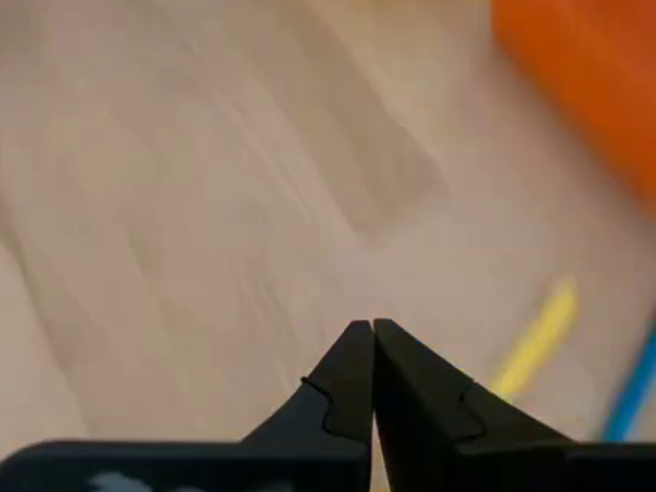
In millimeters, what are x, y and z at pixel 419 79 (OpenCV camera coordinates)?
(45, -82, 240)

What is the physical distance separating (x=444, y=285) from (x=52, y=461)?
0.182 metres

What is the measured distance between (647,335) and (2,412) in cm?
26.3

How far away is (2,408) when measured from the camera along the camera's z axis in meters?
0.197

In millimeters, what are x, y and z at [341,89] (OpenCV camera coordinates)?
(7, -77, 240)

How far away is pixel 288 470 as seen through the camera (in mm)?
34

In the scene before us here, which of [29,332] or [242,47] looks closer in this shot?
[29,332]

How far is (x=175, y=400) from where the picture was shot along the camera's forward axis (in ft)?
0.635

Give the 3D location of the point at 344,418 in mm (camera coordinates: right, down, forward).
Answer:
(2, 22, 62)

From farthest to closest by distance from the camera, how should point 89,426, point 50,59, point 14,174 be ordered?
1. point 50,59
2. point 14,174
3. point 89,426

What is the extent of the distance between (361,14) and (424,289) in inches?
5.95

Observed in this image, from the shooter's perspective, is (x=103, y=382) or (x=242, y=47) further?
(x=242, y=47)

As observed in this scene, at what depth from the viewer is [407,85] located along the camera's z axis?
23.9 centimetres

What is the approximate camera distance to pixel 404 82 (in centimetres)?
24.0

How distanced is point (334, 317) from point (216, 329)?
0.050m

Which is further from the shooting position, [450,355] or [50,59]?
[50,59]

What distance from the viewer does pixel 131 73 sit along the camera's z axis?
0.832 ft

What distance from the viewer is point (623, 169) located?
0.211 meters

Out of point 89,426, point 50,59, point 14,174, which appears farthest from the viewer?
point 50,59

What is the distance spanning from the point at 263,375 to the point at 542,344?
11.1cm

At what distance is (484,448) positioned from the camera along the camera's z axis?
5.4cm

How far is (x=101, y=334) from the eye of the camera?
0.674 ft

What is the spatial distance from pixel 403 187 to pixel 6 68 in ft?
0.735
